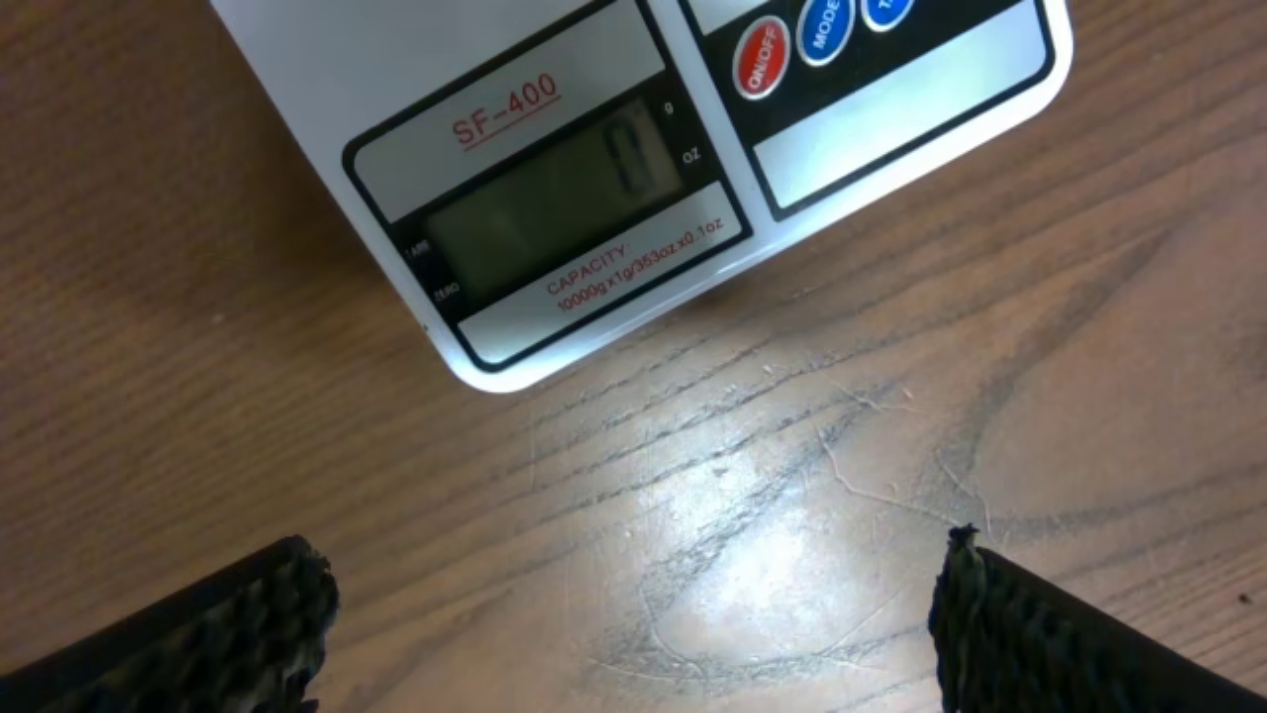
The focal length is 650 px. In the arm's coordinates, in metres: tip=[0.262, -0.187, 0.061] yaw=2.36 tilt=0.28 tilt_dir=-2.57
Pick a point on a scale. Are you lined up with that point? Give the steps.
Scale: pixel (579, 151)
Spot straight below the gripper: (617, 434)
Offset right in the image ~ -0.008 m
Offset up in the image ~ 0.068 m
Image right, in the arm's axes = (cos(yaw), sin(yaw)) = (cos(2.36), sin(2.36)) = (-0.710, 0.704)
Image up, in the arm's axes = (-sin(yaw), cos(yaw)) = (-0.704, -0.710)
Move = offset right * image right + offset up * image up = -0.008 * (-0.710, 0.704) + 0.068 * (-0.704, -0.710) = (-0.042, -0.054) m
New position = tip + move = (0.262, -0.187) + (-0.042, -0.054) = (0.220, -0.241) m
Length of the move = sqrt((-0.042)**2 + (-0.054)**2) = 0.068 m
Lined up (within 0.02 m)? 0.068 >= 0.02, so no
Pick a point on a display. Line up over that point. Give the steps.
Display: pixel (517, 226)
Spot straight below the gripper: (617, 434)
Offset right in the image ~ -0.022 m
Offset up in the image ~ 0.053 m
Image right, in the arm's axes = (cos(yaw), sin(yaw)) = (cos(2.36), sin(2.36)) = (-0.710, 0.704)
Image up, in the arm's axes = (-sin(yaw), cos(yaw)) = (-0.704, -0.710)
Move = offset right * image right + offset up * image up = -0.022 * (-0.710, 0.704) + 0.053 * (-0.704, -0.710) = (-0.022, -0.053) m
New position = tip + move = (0.262, -0.187) + (-0.022, -0.053) = (0.240, -0.240) m
Length of the move = sqrt((-0.022)**2 + (-0.053)**2) = 0.057 m
Lined up to begin with (within 0.02 m)? 0.057 >= 0.02, so no
